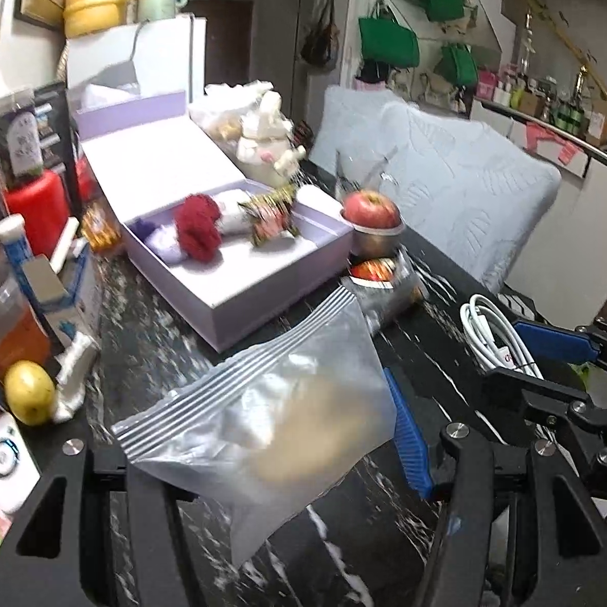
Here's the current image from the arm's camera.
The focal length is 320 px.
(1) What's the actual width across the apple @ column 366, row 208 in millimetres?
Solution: 76 millimeters.
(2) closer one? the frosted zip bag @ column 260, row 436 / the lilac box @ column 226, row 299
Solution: The frosted zip bag.
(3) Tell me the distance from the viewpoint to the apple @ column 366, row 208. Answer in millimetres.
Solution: 396 millimeters.
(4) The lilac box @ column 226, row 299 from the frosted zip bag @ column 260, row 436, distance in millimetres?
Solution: 210 millimeters.
